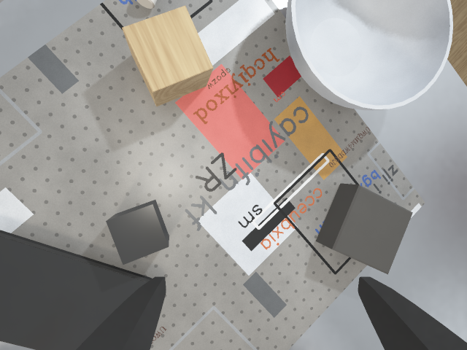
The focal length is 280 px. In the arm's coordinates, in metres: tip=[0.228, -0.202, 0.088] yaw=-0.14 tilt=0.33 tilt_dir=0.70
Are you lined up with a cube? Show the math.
Cube: at (139, 232)
Where the gripper would land: (220, 230)
Offset right in the picture: about -0.065 m
Offset up in the picture: about 0.008 m
Picture right, in the arm's axes = (cos(yaw), sin(yaw)) = (cos(-0.14), sin(-0.14)) = (0.990, -0.140)
Picture up, in the arm's axes = (-sin(yaw), cos(yaw)) = (0.140, 0.990)
Move = offset right * picture right + offset up * picture up = -0.065 * (0.990, -0.140) + 0.008 * (0.140, 0.990) = (-0.063, 0.017) m
Goal = tip + move = (0.228, -0.202) + (-0.063, 0.017) = (0.165, -0.185) m
Length of the move = sqrt((-0.063)^2 + 0.017^2) = 0.065 m
Lined up (within 0.02 m)? 0.065 >= 0.02, so no
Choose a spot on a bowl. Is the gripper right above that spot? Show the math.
Bowl: at (369, 48)
Where the gripper would land: (220, 230)
Offset right in the picture: about 0.142 m
Offset up in the picture: about 0.167 m
Picture right, in the arm's axes = (cos(yaw), sin(yaw)) = (cos(-0.14), sin(-0.14)) = (0.990, -0.140)
Picture up, in the arm's axes = (-sin(yaw), cos(yaw)) = (0.140, 0.990)
Move = offset right * picture right + offset up * picture up = 0.142 * (0.990, -0.140) + 0.167 * (0.140, 0.990) = (0.164, 0.145) m
Goal = tip + move = (0.228, -0.202) + (0.164, 0.145) = (0.392, -0.057) m
Length of the move = sqrt(0.164^2 + 0.145^2) = 0.219 m
Lined up (within 0.02 m)? 0.219 >= 0.02, so no
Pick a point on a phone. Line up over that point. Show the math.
Phone: at (56, 294)
Where the gripper would land: (220, 230)
Offset right in the picture: about -0.127 m
Offset up in the picture: about -0.041 m
Picture right, in the arm's axes = (cos(yaw), sin(yaw)) = (cos(-0.14), sin(-0.14)) = (0.990, -0.140)
Picture up, in the arm's axes = (-sin(yaw), cos(yaw)) = (0.140, 0.990)
Move = offset right * picture right + offset up * picture up = -0.127 * (0.990, -0.140) + (-0.041) * (0.140, 0.990) = (-0.131, -0.023) m
Goal = tip + move = (0.228, -0.202) + (-0.131, -0.023) = (0.097, -0.225) m
Length of the move = sqrt((-0.131)^2 + (-0.023)^2) = 0.133 m
Lined up to begin with (within 0.02 m)? 0.133 >= 0.02, so no
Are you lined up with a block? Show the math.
Block: at (364, 227)
Where the gripper would land: (220, 230)
Offset right in the picture: about 0.119 m
Offset up in the picture: about 0.004 m
Picture right, in the arm's axes = (cos(yaw), sin(yaw)) = (cos(-0.14), sin(-0.14)) = (0.990, -0.140)
Picture up, in the arm's axes = (-sin(yaw), cos(yaw)) = (0.140, 0.990)
Move = offset right * picture right + offset up * picture up = 0.119 * (0.990, -0.140) + 0.004 * (0.140, 0.990) = (0.118, -0.013) m
Goal = tip + move = (0.228, -0.202) + (0.118, -0.013) = (0.346, -0.215) m
Length of the move = sqrt(0.118^2 + (-0.013)^2) = 0.119 m
Lined up (within 0.02 m)? 0.119 >= 0.02, so no
